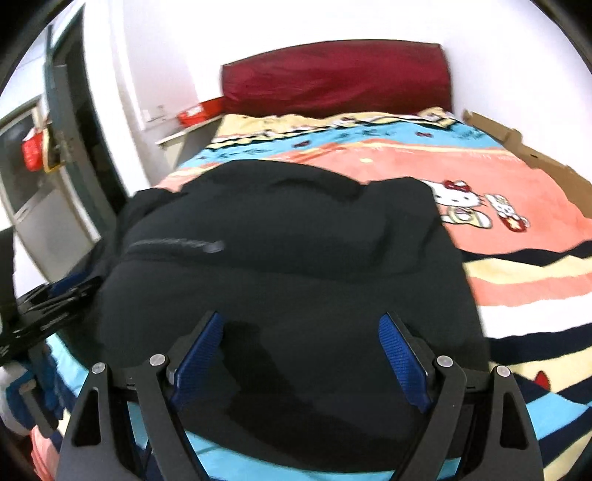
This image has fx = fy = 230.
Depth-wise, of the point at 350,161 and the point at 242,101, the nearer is the point at 350,161.
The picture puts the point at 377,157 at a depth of 593 millimeters.
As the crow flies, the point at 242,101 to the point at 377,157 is 1054 millimeters.
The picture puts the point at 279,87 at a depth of 1075 millimeters.
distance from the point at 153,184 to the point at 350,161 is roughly 1122 millimeters
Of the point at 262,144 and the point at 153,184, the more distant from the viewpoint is the point at 153,184.
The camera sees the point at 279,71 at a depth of 1016 millimeters.
